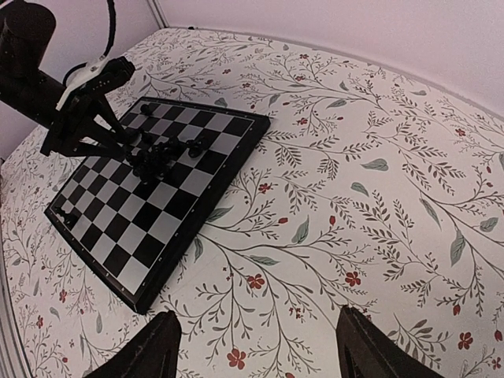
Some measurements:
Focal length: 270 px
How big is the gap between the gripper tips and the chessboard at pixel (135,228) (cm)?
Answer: 24.0 centimeters
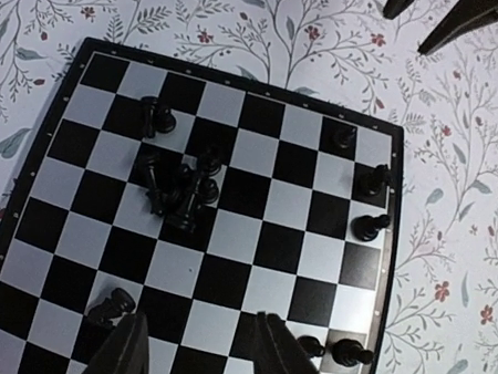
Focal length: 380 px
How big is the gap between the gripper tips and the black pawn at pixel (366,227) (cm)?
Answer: 19.3 centimeters
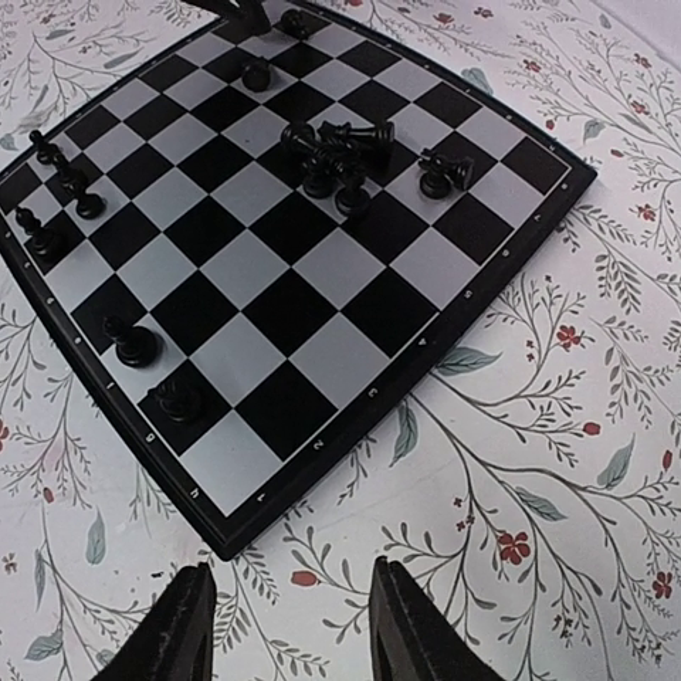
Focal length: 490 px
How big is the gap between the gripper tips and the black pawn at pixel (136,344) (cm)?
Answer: 14.3 centimeters
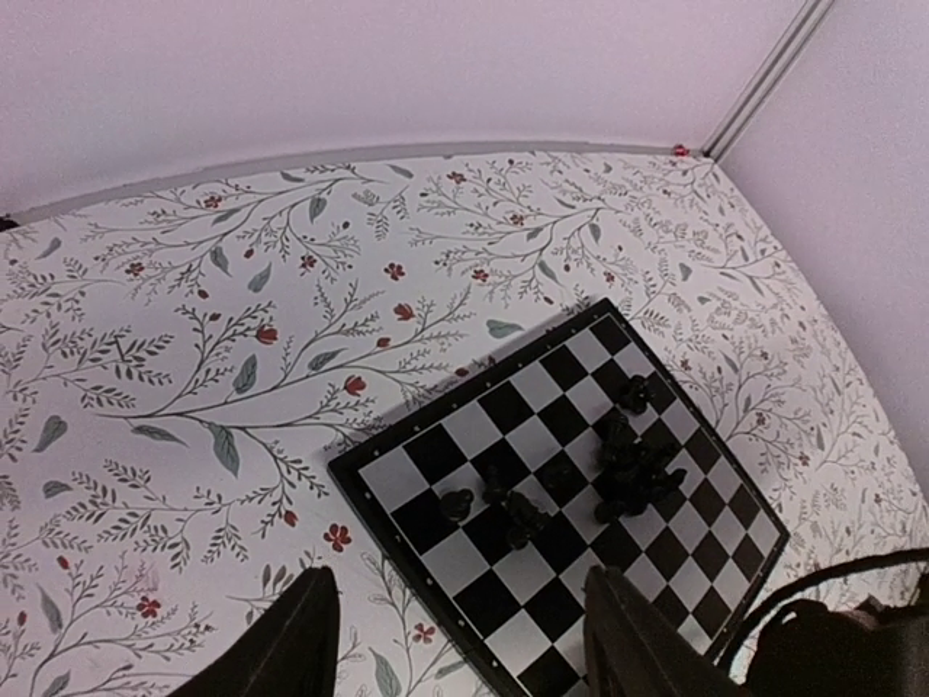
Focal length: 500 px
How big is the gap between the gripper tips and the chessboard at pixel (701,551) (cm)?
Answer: 31.4 centimeters
